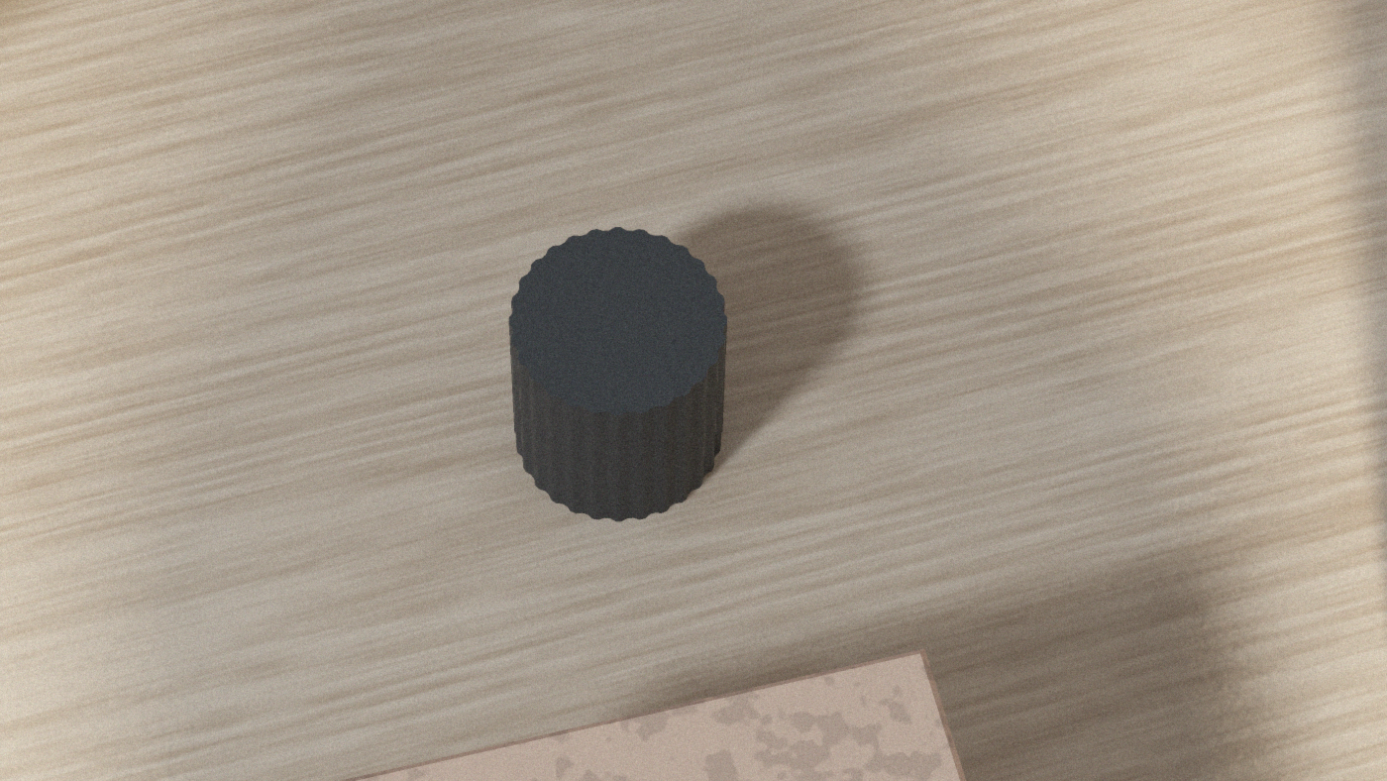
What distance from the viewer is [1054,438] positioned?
51.1 centimetres

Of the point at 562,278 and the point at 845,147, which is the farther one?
the point at 845,147

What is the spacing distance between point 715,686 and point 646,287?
1.98 inches

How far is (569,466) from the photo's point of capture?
49.4cm

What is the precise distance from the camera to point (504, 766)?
424 mm

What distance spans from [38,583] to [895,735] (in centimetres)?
12.7

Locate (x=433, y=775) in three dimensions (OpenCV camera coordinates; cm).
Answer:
(-2.8, 4.1, 42.4)

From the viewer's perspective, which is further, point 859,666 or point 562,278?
point 562,278

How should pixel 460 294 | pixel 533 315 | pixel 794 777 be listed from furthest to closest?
pixel 460 294, pixel 533 315, pixel 794 777

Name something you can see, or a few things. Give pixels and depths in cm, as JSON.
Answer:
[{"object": "cap", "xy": [618, 373], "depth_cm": 48.3}]

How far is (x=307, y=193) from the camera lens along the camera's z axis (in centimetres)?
52.8

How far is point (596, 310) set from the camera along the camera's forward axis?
487 mm

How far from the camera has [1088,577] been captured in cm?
50.1

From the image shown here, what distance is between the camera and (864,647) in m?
0.496

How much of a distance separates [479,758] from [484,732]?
0.065 metres

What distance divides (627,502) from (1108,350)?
0.068 metres

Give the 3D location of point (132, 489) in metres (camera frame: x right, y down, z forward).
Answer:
(-0.072, 0.013, 0.505)

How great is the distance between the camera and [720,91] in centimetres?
53.7
